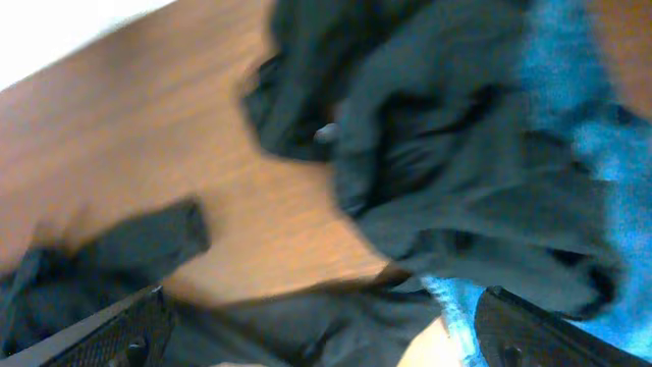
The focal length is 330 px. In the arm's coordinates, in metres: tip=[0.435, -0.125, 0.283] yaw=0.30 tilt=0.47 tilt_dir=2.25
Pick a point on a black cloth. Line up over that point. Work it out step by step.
Black cloth: at (467, 194)
Going straight down, the gripper lands at: (365, 227)
Error right in the picture ≈ 0.074 m
Error up in the picture ≈ 0.027 m
Picture right, in the arm's axes = (cos(yaw), sin(yaw)) = (cos(0.30), sin(0.30)) = (0.955, 0.296)
Picture up, in the arm's axes = (-sin(yaw), cos(yaw)) = (-0.296, 0.955)
Move = error right × picture right + error up × picture up = 0.074 × (0.955, 0.296) + 0.027 × (-0.296, 0.955) = (0.063, 0.048) m
Target = tip + move = (0.435, -0.125) + (0.063, 0.048) = (0.498, -0.077) m
Length of the move = √(0.063² + 0.048²) = 0.079 m
Lined up before moving (within 0.02 m)? 0.079 ≥ 0.02, so no
